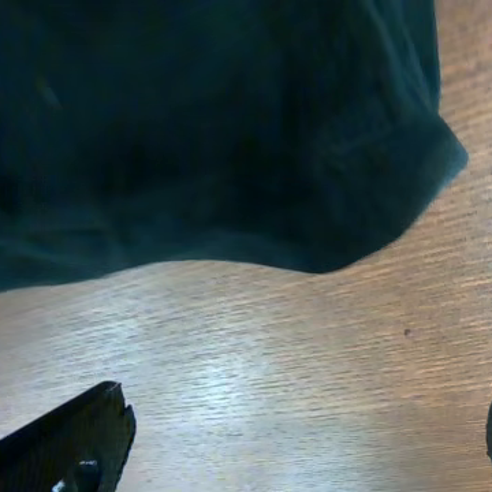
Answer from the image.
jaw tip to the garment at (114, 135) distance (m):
0.107
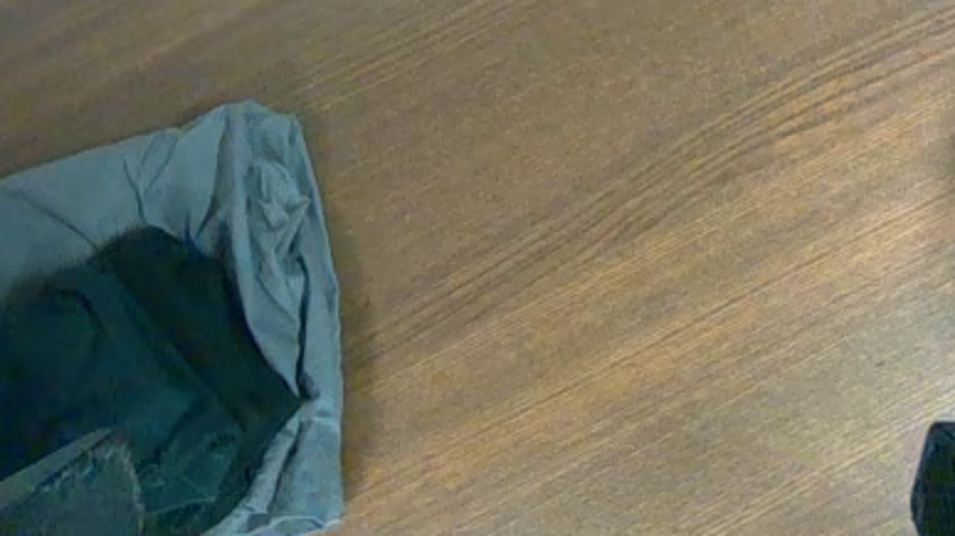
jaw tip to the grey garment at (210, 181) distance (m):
0.440
